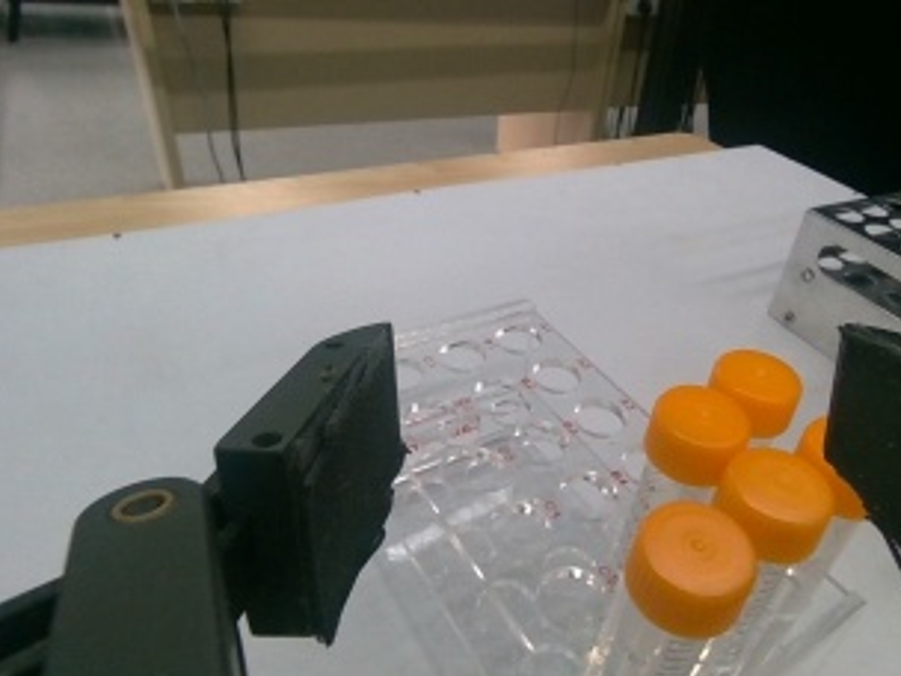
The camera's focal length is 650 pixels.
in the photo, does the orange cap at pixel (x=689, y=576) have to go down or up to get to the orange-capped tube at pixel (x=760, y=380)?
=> up
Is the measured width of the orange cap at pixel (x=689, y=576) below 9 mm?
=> no
